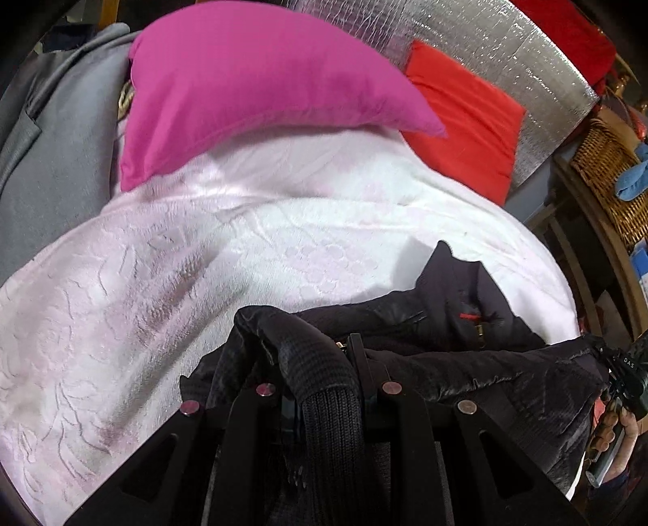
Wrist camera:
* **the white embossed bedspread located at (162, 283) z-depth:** 18.3cm
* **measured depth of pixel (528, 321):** 29.3cm
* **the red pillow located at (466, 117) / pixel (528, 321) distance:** 46.8cm
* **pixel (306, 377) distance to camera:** 7.8cm
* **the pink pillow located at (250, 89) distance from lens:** 12.8cm
